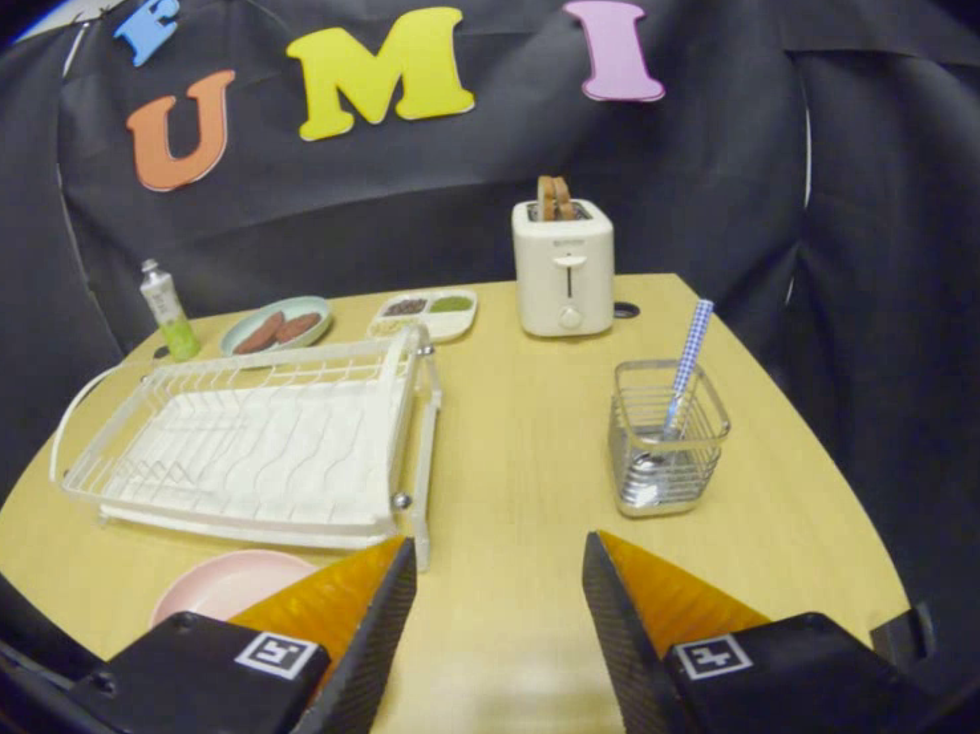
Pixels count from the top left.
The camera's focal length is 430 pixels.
**Which of the small bottle at (x=154, y=287) or the toaster would a right-to-left scan of the image pass over second?**
The small bottle

**Imagine looking back at the camera from the far side of the scene. Would the small bottle at (x=154, y=287) be on your right or left compared to the toaster?**
Right

